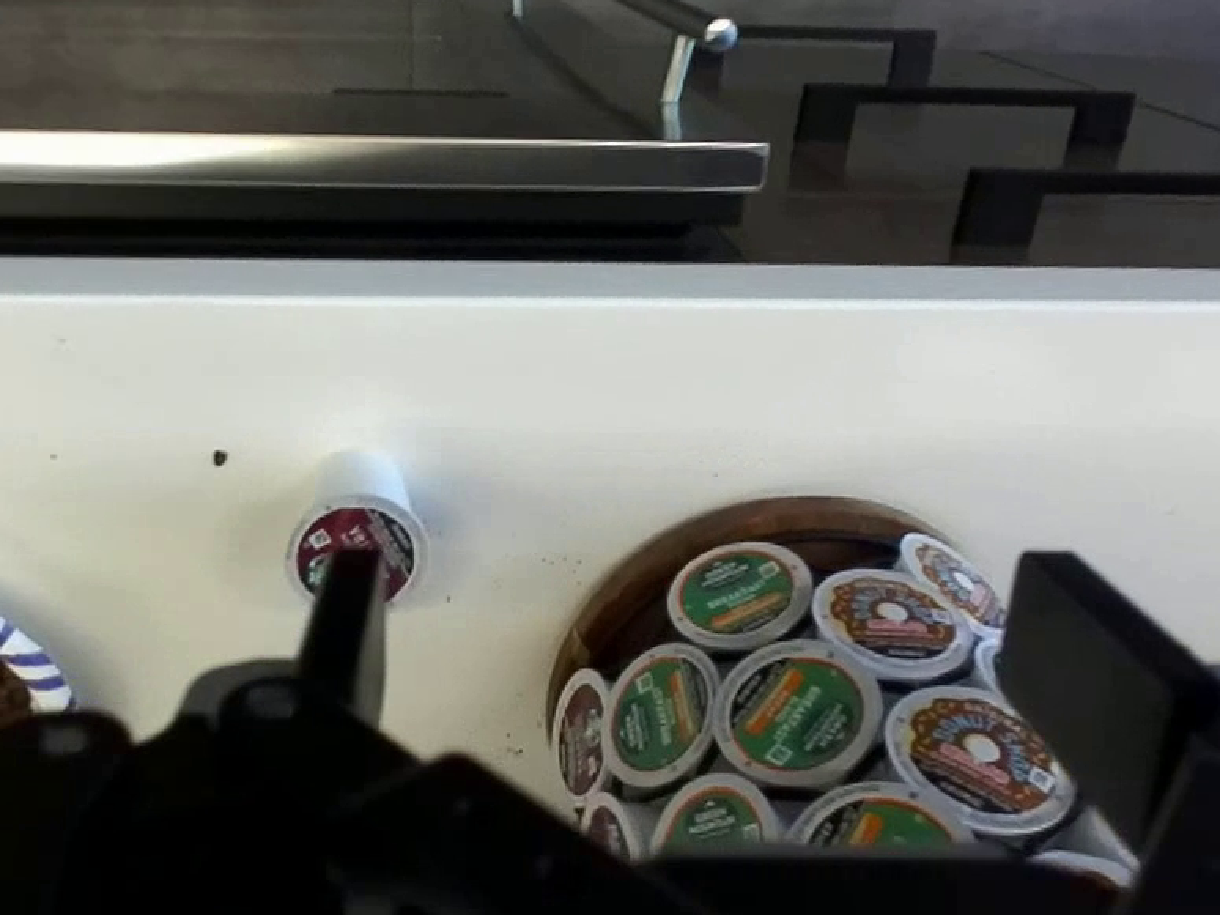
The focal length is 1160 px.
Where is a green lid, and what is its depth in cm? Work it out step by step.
Position in the image: (797, 715)
Endpoints: (734, 669), (860, 764)
Span in the image = sqrt((860 - 734)**2 + (764 - 669)**2) = 158 px
True span ~ 4.9 cm
Distance from the camera = focal length * true span / span in the image = 1160 * 4.9 / 158 = 36.0 cm
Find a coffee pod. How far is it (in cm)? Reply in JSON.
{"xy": [359, 493], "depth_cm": 38.1}
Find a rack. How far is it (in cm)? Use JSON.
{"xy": [632, 610], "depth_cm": 43.9}
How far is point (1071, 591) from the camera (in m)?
0.143
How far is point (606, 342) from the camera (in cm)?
40.8
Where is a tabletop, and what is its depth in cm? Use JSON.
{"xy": [1190, 418], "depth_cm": 44.4}
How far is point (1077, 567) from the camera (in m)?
0.149
